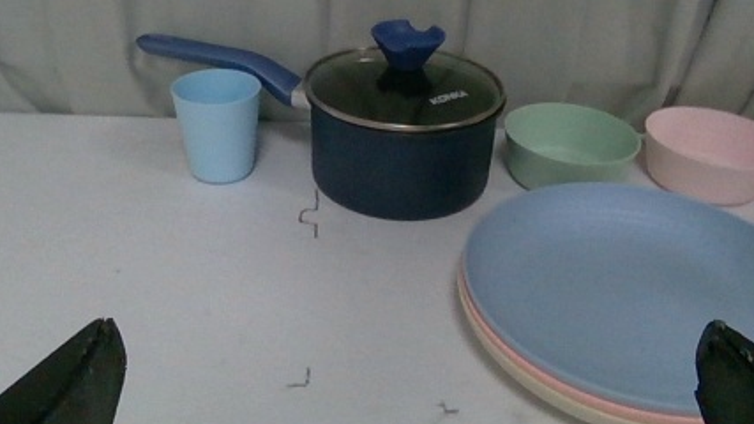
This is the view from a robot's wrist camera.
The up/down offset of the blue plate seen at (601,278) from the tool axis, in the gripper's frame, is 0.25 metres down.
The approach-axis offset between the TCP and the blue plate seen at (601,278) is 0.32 metres.
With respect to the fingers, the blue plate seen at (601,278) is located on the right.
